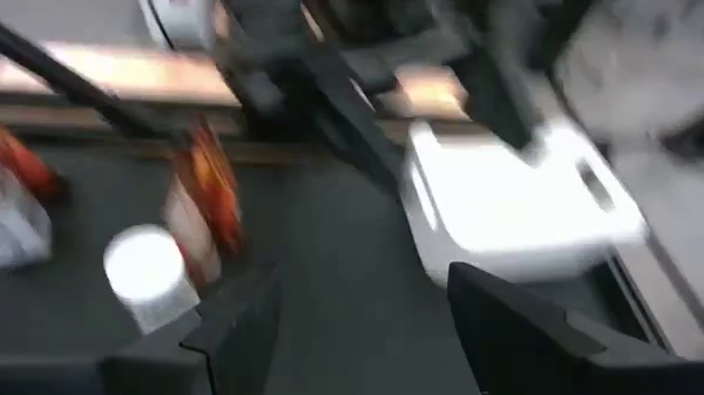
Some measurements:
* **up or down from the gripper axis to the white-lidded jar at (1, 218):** down
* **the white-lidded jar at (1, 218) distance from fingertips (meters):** 0.329
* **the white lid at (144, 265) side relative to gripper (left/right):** left
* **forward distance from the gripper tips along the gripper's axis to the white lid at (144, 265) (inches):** 4.6
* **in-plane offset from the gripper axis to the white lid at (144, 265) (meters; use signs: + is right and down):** (-0.128, 0.059)
